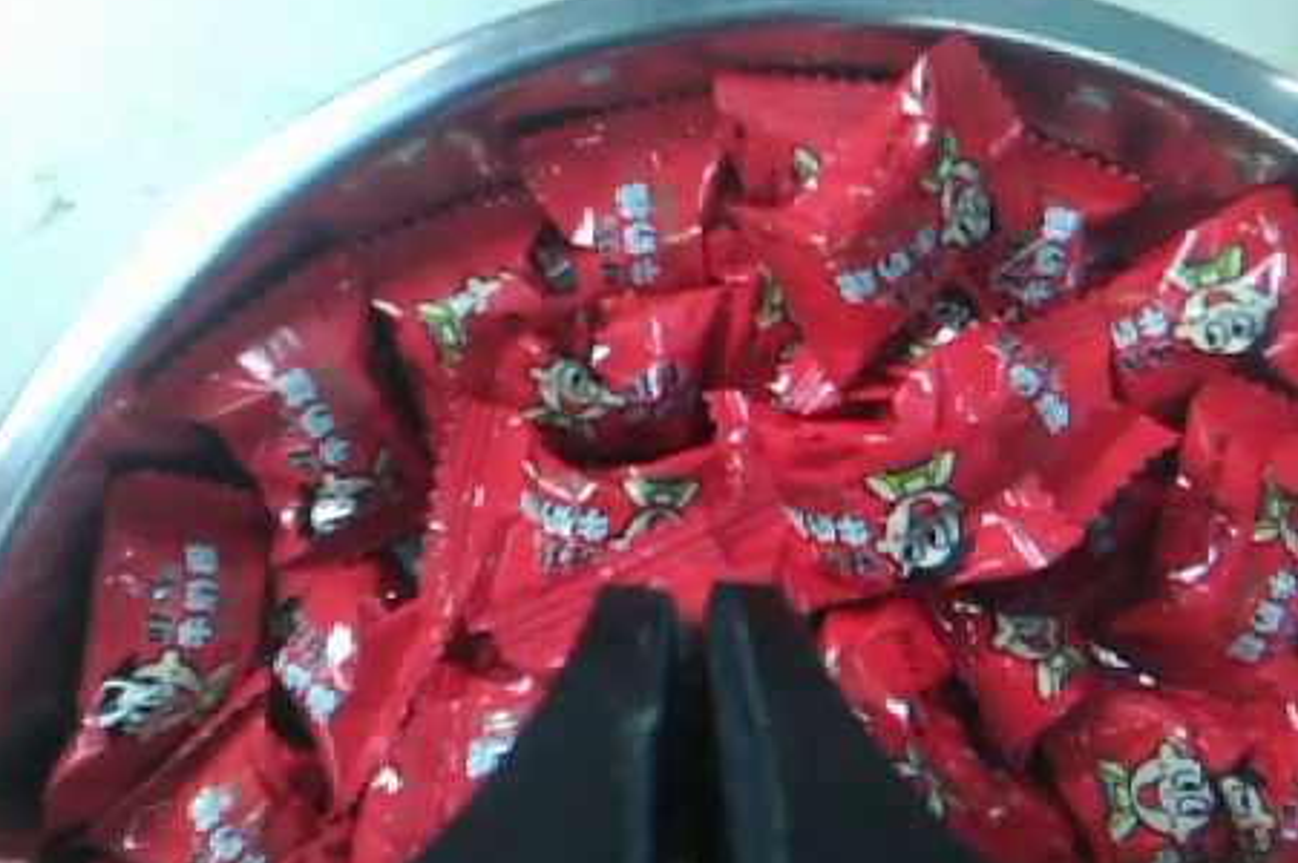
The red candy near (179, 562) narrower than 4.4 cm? Yep
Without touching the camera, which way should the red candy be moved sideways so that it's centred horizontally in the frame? right
